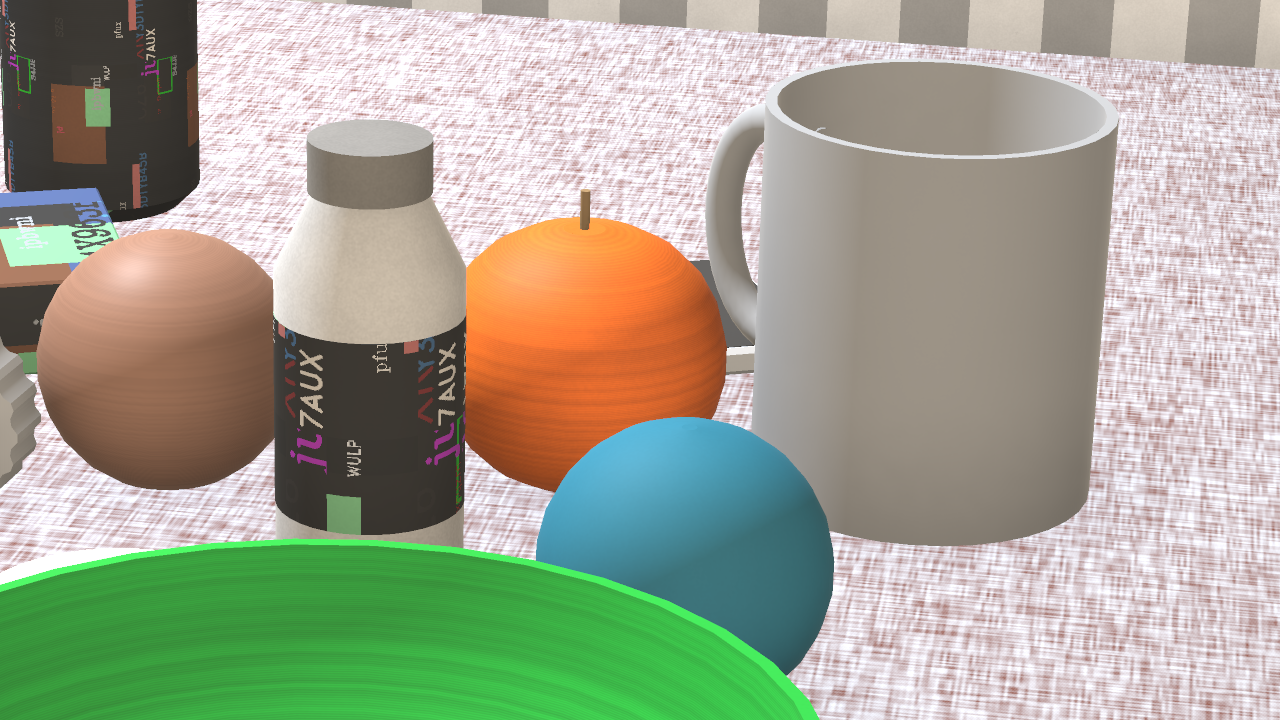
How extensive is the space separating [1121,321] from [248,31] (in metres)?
0.42

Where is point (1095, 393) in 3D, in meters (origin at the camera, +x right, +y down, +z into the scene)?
(0.117, 0.009, 0.885)

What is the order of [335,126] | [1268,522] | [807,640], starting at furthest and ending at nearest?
[1268,522] > [335,126] > [807,640]

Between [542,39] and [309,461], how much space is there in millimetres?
505

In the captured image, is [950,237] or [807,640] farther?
[950,237]

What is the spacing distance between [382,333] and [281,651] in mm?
118

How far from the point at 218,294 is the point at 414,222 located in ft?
0.23

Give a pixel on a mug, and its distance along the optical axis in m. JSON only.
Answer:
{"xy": [924, 290], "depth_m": 0.840}

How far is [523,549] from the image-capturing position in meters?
0.85

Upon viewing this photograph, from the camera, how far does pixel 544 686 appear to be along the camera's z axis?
0.70 metres

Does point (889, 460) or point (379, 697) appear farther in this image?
point (889, 460)

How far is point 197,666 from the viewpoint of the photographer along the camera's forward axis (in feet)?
2.31

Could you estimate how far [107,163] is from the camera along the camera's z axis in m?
1.07

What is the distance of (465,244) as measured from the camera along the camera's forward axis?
1.07m

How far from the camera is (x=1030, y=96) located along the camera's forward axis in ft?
2.96

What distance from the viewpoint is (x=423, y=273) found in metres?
0.81

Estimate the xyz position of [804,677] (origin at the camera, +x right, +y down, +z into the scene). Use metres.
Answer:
(0.038, 0.073, 0.791)

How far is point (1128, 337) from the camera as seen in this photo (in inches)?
39.84
